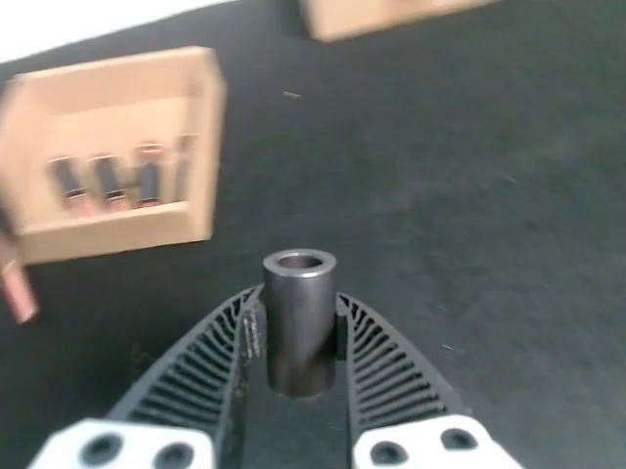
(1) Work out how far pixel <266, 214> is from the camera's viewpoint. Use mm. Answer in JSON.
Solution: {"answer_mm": 318}
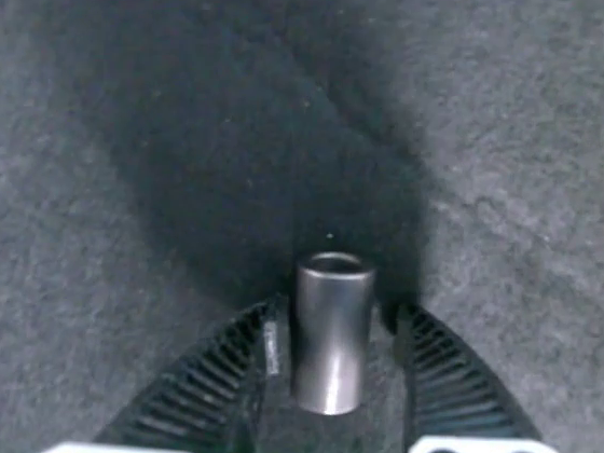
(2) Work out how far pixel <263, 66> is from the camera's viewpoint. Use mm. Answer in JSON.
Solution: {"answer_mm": 119}
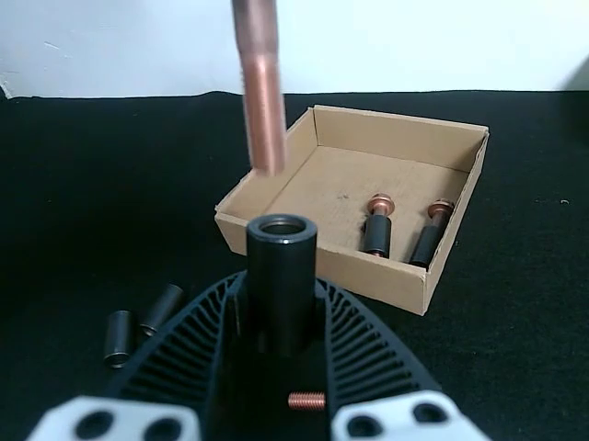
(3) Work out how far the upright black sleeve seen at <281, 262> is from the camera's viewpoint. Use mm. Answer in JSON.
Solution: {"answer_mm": 112}
